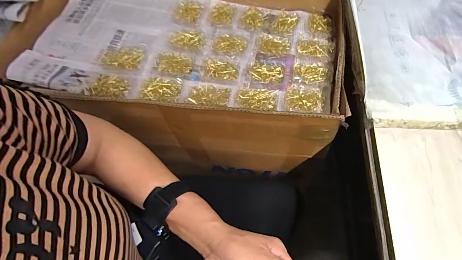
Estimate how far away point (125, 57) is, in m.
0.50
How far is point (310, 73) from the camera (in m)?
0.51
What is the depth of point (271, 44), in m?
0.54
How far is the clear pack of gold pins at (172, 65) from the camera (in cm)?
50.2
